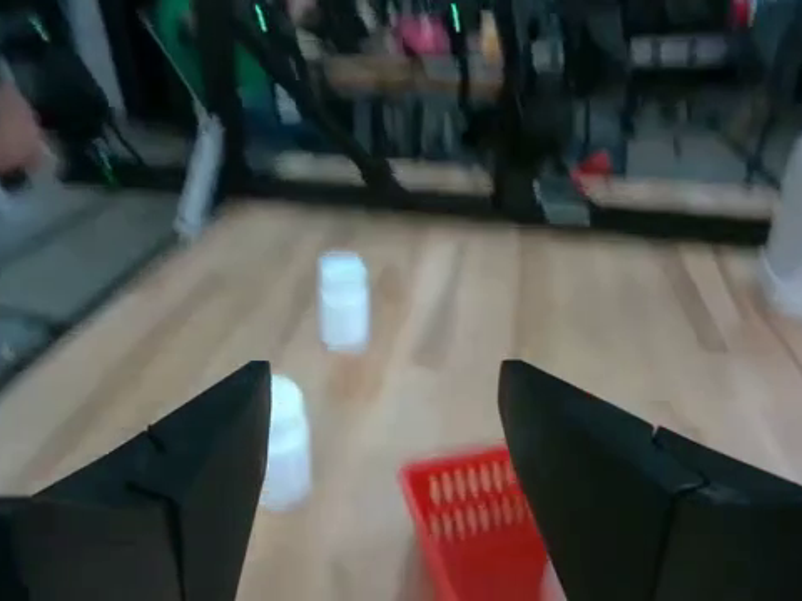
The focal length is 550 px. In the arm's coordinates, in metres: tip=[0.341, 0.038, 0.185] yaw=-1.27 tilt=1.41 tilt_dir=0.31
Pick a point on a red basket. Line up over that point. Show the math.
Red basket: at (477, 535)
Spot straight below the gripper: below the image
Offset right in the image ≈ 0.050 m
Offset up in the image ≈ 0.108 m
Image right, in the arm's axes = (cos(yaw), sin(yaw)) = (cos(-1.27), sin(-1.27)) = (0.296, -0.955)
Image up, in the arm's axes = (-sin(yaw), cos(yaw)) = (0.955, 0.296)
Move = offset right * image right + offset up * image up = 0.050 * (0.296, -0.955) + 0.108 * (0.955, 0.296) = (0.118, -0.016) m
Goal = tip + move = (0.341, 0.038) + (0.118, -0.016) = (0.459, 0.022) m
Distance to move = sqrt(0.118^2 + (-0.016)^2) = 0.119 m
Already lined up (within 0.02 m)? 0.119 >= 0.02, so no
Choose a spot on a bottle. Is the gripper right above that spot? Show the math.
Bottle: at (288, 476)
Spot straight below the gripper: below the image
Offset right in the image ≈ -0.054 m
Offset up in the image ≈ 0.131 m
Image right, in the arm's axes = (cos(yaw), sin(yaw)) = (cos(-1.27), sin(-1.27)) = (0.296, -0.955)
Image up, in the arm's axes = (-sin(yaw), cos(yaw)) = (0.955, 0.296)
Move = offset right * image right + offset up * image up = -0.054 * (0.296, -0.955) + 0.131 * (0.955, 0.296) = (0.109, 0.090) m
Goal = tip + move = (0.341, 0.038) + (0.109, 0.090) = (0.450, 0.128) m
Distance to move = sqrt(0.109^2 + 0.090^2) = 0.141 m
Lined up (within 0.02 m)? 0.141 >= 0.02, so no
